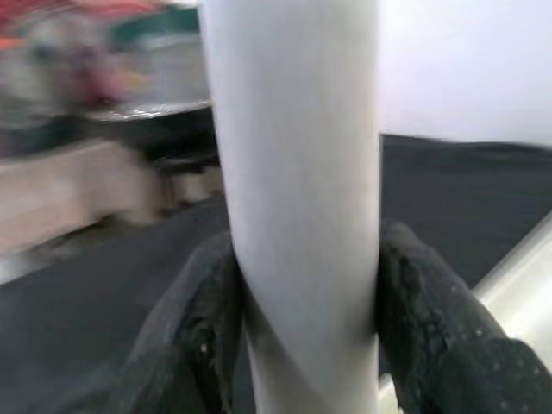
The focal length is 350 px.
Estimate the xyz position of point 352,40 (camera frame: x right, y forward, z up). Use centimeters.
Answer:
(1.3, 6.0, 2.8)

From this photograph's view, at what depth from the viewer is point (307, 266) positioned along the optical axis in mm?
68

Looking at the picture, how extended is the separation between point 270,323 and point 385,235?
33 millimetres

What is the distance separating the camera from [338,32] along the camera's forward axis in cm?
5.9

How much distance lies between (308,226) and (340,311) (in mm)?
20

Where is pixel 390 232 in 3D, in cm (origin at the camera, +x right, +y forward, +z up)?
(2.7, 8.2, -0.7)

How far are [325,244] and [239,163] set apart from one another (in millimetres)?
23

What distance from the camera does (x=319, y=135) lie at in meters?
0.062

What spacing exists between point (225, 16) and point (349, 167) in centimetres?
3.4

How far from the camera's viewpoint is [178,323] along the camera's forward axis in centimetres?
6.2

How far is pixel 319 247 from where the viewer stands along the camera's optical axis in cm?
6.7

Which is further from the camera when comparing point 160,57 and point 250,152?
point 160,57

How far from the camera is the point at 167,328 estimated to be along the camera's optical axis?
0.200 ft

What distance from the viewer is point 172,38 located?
82.2 cm

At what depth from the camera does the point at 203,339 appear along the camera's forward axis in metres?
0.062

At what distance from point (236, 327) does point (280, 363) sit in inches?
0.50

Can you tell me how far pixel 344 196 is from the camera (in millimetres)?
66

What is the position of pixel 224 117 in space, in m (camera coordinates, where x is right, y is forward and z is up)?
(-0.010, 0.068, 0.017)

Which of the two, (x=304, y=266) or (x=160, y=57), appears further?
(x=160, y=57)

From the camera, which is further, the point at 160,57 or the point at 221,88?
the point at 160,57

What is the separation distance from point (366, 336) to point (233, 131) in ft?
0.176
